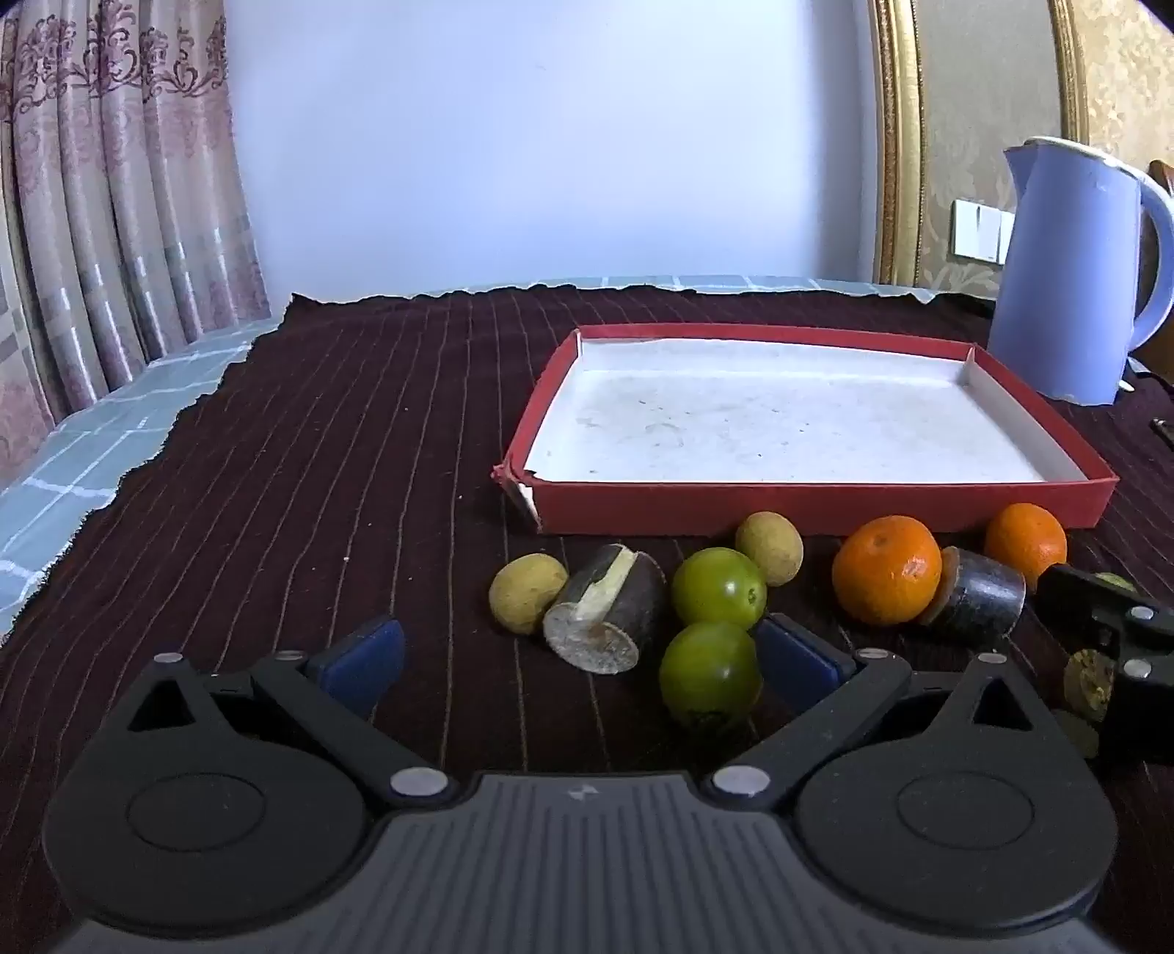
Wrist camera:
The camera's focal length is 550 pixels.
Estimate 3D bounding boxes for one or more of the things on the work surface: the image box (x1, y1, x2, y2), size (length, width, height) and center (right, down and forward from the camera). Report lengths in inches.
- dark cut vegetable piece: [543, 544, 667, 674]; [1.4, 1.3, 1.1]; [0.3, 1.9, 7.2] in

